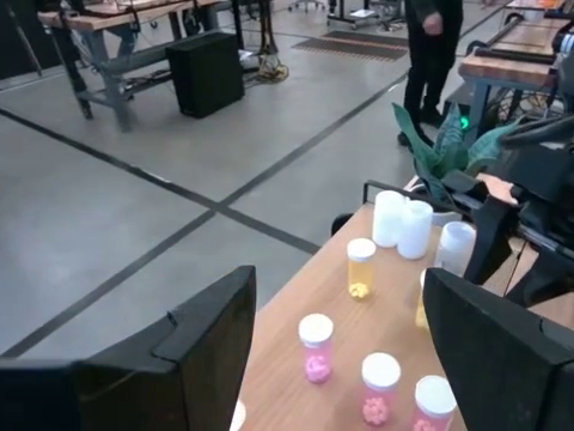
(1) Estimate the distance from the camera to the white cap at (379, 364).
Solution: About 27.1 centimetres.
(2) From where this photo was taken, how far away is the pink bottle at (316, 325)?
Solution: About 29.9 centimetres.
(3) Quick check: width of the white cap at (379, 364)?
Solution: About 2.5 centimetres.
